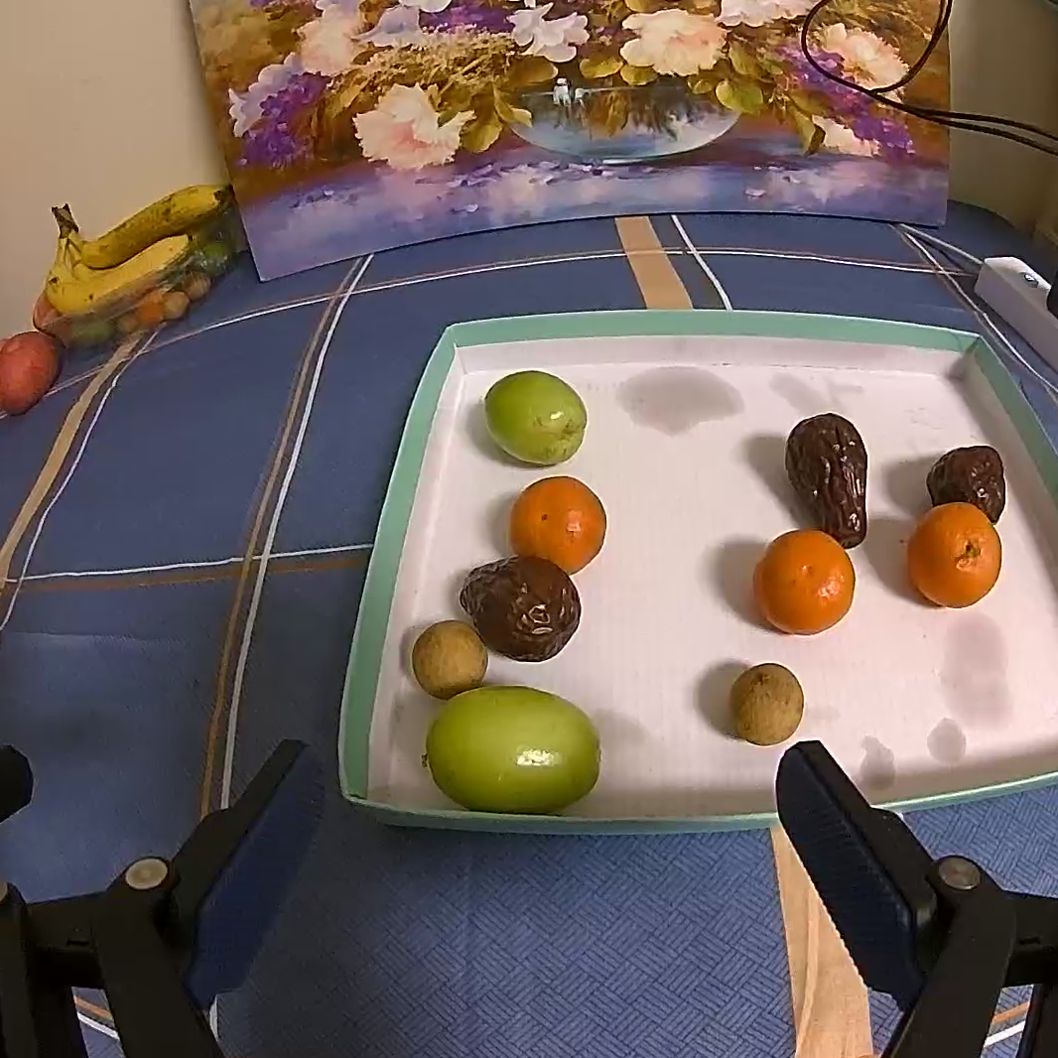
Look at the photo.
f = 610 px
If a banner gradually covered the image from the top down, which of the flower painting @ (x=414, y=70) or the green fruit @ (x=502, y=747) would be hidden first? the flower painting
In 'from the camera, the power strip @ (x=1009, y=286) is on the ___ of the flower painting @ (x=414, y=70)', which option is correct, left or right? right
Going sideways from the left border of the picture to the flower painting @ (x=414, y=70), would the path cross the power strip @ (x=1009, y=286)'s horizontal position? no
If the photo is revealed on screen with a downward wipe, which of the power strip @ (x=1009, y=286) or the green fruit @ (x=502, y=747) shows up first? the power strip
